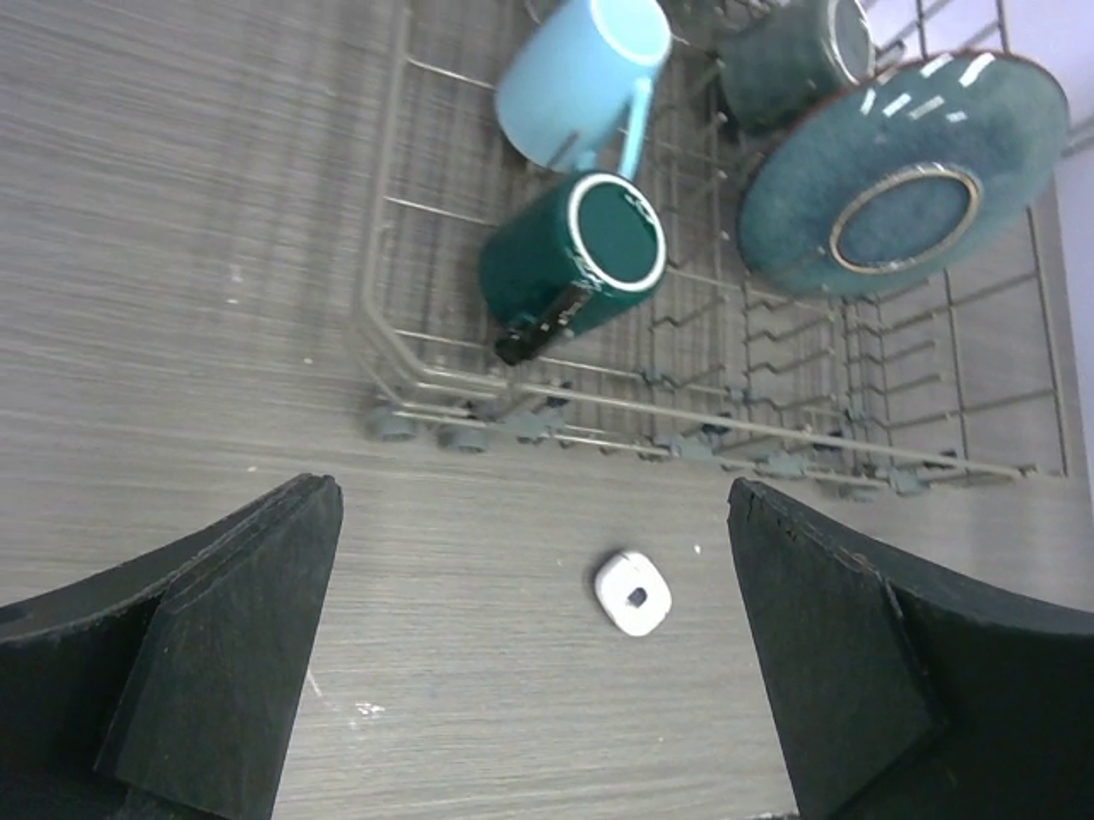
Comparing how far the dark green mug seen at (578, 257) and the charging case seen at (633, 590) are from the camera, the farther is the charging case.
A grasp on the dark green mug seen at (578, 257) requires a jaw opening of about 0.08 m.
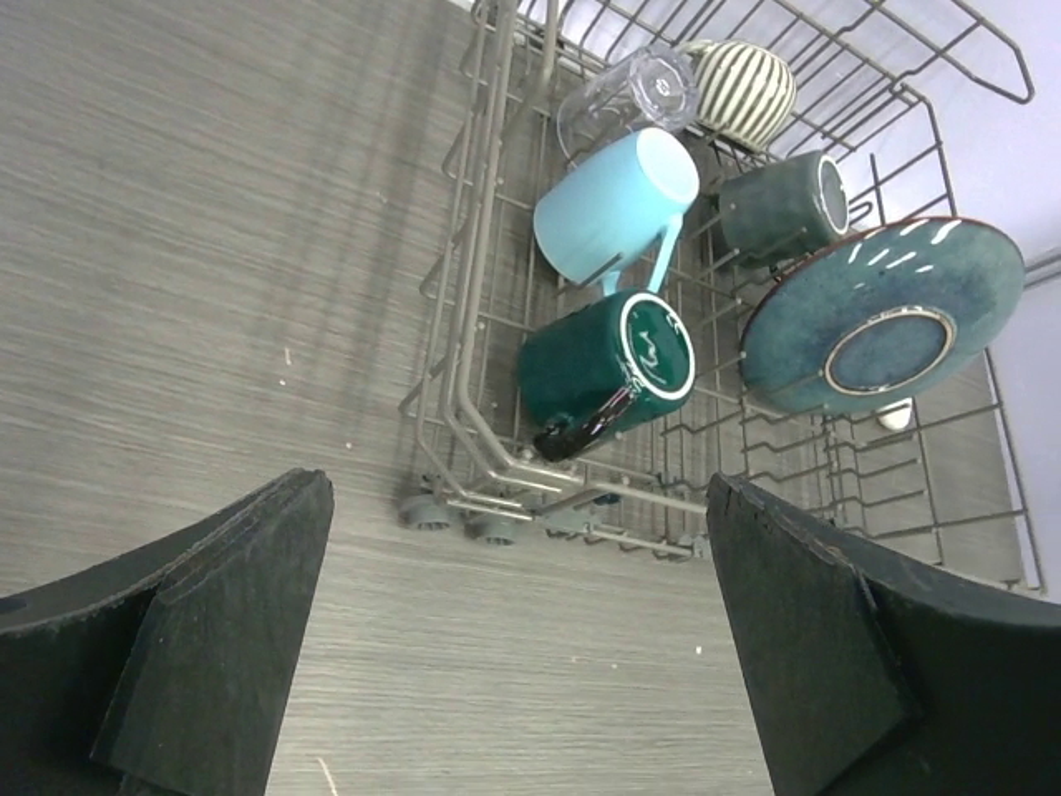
A grasp on the teal mug seen at (609, 368) requires a jaw opening of about 0.08 m.
